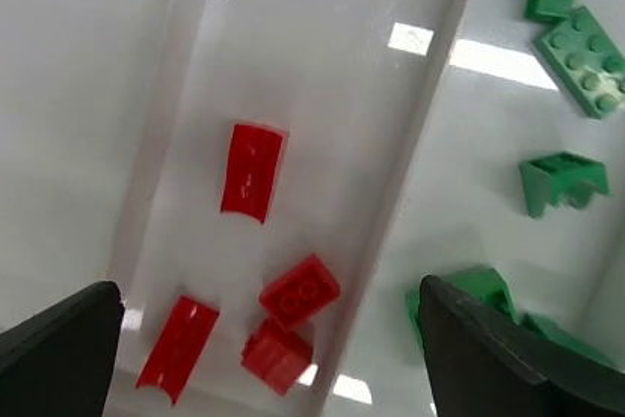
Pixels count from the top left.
<question>Which half of the frame is the worse place to drop a tool that must not touch the red lego at (168, 369), left or right?</question>
<answer>Left</answer>
<question>Between the red lego at (168, 369) and the image centre, which has the smaller pixel x-coordinate, the centre or the object?</question>
<answer>The object</answer>
